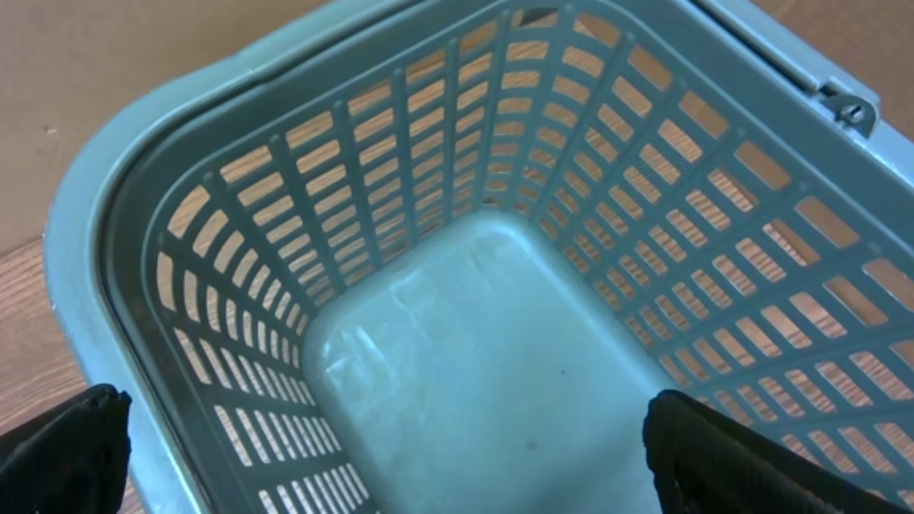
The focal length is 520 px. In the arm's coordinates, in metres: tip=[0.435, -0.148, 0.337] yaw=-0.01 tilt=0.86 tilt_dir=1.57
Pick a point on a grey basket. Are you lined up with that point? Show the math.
Grey basket: pixel (102, 244)
Spot straight below the gripper: (402, 449)
Gap right in the picture: about -0.111 m
Gap up in the picture: about 0.064 m
Picture right, in the arm's axes = (cos(yaw), sin(yaw)) = (cos(-0.01), sin(-0.01)) = (1.000, -0.010)
Picture up, in the arm's axes = (-sin(yaw), cos(yaw)) = (0.010, 1.000)
Move = gap right * picture right + gap up * picture up = -0.111 * (1.000, -0.010) + 0.064 * (0.010, 1.000) = (-0.110, 0.065) m
New position = tip + move = (0.435, -0.148) + (-0.110, 0.065) = (0.325, -0.083) m
Length of the move = sqrt((-0.110)^2 + 0.065^2) = 0.128 m
Lined up (within 0.02 m)? 0.128 >= 0.02, so no
